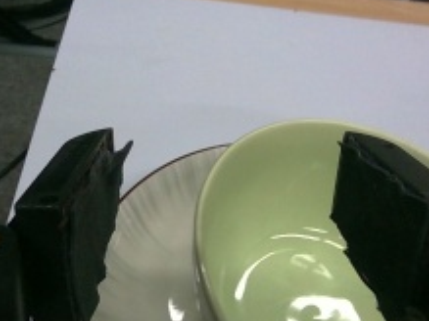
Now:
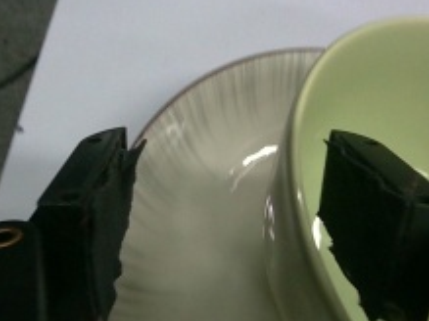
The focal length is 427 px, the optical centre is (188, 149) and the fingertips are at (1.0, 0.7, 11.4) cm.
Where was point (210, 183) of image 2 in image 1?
[164, 258]
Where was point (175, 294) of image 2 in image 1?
out of view
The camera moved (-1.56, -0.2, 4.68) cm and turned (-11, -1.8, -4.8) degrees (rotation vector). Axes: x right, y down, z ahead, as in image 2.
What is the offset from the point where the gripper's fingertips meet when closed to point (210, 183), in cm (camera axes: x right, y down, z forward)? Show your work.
Same point in image 1: (164, 258)
Lens distortion: small
Without the rotation = (164, 258) rotated by (11, 1.8, 4.8) degrees = (173, 172)
Shift in x = 173 - 210 = -37 px
Pixels from centre = 173 - 188 = -15 px
Depth = (focal length × move right - pixels from centre × move ahead) / shift = (427 × (-1.56) - (-15) × 4.68) / (-37) = (-666.12 - (-70.2)) / (-37) = -595.92 / (-37) = 16.1 cm
Right of the camera = (x - centre x) × depth / focal length = (210 - 188) × 16.1 / 427 = 0.8 cm
Down from the camera = (y - centre y) × depth / focal length = (183 - 149) × 16.1 / 427 = 1.3 cm
Offset = (right, down, depth) - fingertips = (0.8, 1.3, 16.1) - (1.0, 0.7, 11.4) = (-0.2, 0.6, 4.7) cm
Between the fingers? no
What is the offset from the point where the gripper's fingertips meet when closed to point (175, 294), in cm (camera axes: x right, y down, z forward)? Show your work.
Same point in image 1: out of view, so can't triangulate
Depth ≈ 13.2 cm
Right of the camera = (x - centre x) × depth / focal length = (175 - 188) × 13.2 / 427 = -0.4 cm
Down from the camera = (y - centre y) × depth / focal length = (294 - 149) × 13.2 / 427 = 4.5 cm
Offset = (right, down, depth) - fingertips = (-0.4, 4.5, 13.2) - (1.0, 0.7, 11.4) = (-1.4, 3.8, 1.8) cm
Between the fingers? no
